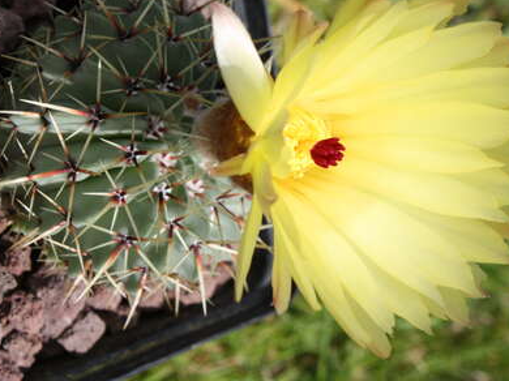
the pale yellow petal tip at column 240, row 65 width estimate (centimeters) ... 0.7
